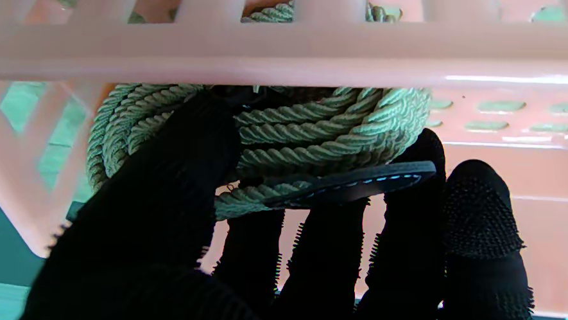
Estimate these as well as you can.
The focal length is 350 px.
1. Range to the spot at (534, 111)?
The picture puts the spot at (534, 111) at a depth of 14.9 centimetres.
2. Tell which is farther away: the spot at (42, 42) or the spot at (505, 106).
Of the spot at (42, 42) and the spot at (505, 106), the one farther from the camera is the spot at (505, 106).
3. How far apart are the spot at (514, 169) and the spot at (505, 106) in real space, point to point?
Taking depth into account, the spot at (514, 169) and the spot at (505, 106) are 4.0 centimetres apart.
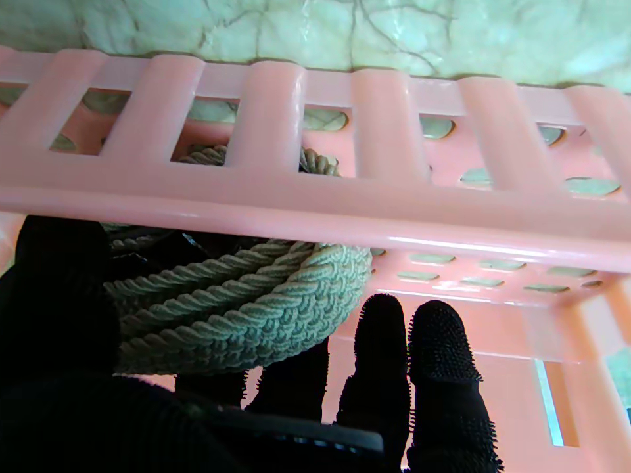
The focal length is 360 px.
4. Range to the storage box seen at (275, 203)?
The picture puts the storage box seen at (275, 203) at a depth of 6.1 centimetres.
5. Tell which is farther away: the spot at (204, 196) or the spot at (287, 64).
Of the spot at (204, 196) and the spot at (287, 64), the one farther from the camera is the spot at (287, 64).
6. How far apart are the storage box seen at (275, 203) and the spot at (381, 122) in real space, point to point?
Taking depth into account, the storage box seen at (275, 203) and the spot at (381, 122) are 3.3 centimetres apart.
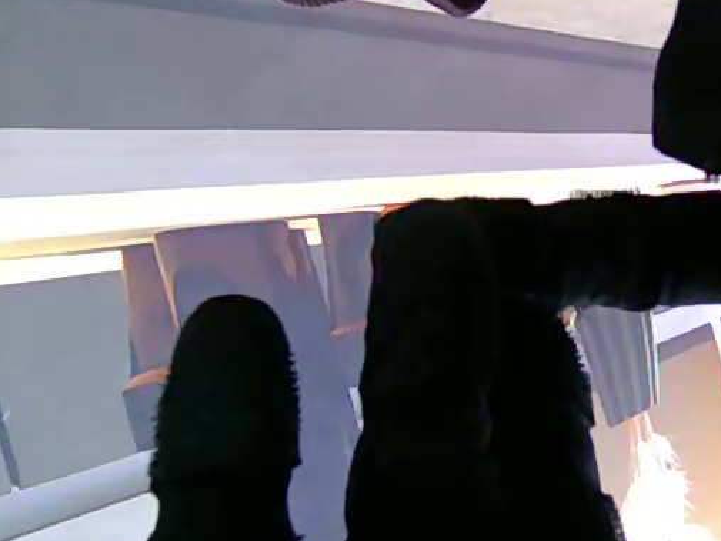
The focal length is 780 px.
7. Range to the spot at (536, 136)?
The picture puts the spot at (536, 136) at a depth of 63.1 centimetres.
8. Tell which is farther away: the spot at (633, 506) or the spot at (209, 60).
Of the spot at (633, 506) and the spot at (209, 60), the one farther from the camera is the spot at (633, 506).
9. How far apart are the spot at (570, 107) and the spot at (496, 361) in real space, point to point?
Taking depth into account, the spot at (570, 107) and the spot at (496, 361) are 62.1 centimetres apart.
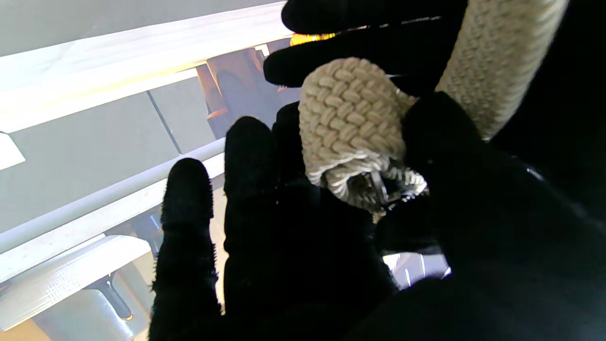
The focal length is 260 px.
10. Range to the roll seen at (350, 123)?
The picture puts the roll seen at (350, 123) at a depth of 8.1 centimetres.
11. Tell which is farther away: the spot at (373, 244) or the spot at (54, 189).
Of the spot at (373, 244) and the spot at (54, 189), the one farther from the camera is the spot at (54, 189).
12. How far apart are the spot at (69, 228) and the roll seen at (350, 123) in real space, point to point?
Taking depth into account, the spot at (69, 228) and the roll seen at (350, 123) are 34.8 centimetres apart.
